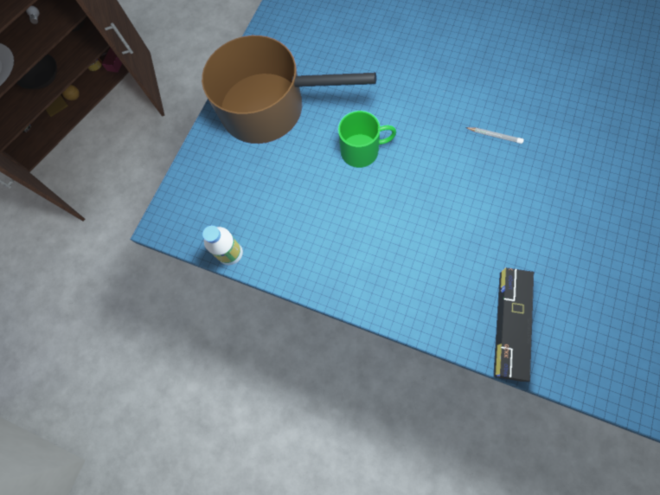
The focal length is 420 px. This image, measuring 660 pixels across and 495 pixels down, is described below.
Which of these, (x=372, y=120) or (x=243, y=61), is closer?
(x=372, y=120)

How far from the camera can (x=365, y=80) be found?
0.825m

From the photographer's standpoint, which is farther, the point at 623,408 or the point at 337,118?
the point at 337,118

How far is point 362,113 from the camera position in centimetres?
86.9

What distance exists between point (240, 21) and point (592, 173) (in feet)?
5.910

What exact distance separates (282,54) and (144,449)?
1362mm

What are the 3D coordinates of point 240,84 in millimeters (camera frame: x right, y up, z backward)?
(-215, 390, -1010)

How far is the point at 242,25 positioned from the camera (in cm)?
204.6

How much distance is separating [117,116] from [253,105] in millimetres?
1263

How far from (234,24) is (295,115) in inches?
55.67

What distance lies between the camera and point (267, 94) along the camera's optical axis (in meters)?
0.994

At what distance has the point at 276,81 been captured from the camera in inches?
39.54

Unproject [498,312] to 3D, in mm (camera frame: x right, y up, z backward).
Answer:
(314, -122, -791)

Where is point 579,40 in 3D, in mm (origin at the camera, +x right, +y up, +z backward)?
(578, 480, -982)

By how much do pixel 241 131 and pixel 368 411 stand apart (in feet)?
3.381

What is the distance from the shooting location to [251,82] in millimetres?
1009

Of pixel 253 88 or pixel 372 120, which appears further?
pixel 253 88

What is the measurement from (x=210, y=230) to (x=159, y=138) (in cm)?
131.3

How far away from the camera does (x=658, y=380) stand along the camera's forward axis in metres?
0.745

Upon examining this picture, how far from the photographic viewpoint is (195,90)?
194.4 cm

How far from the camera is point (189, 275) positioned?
1661mm
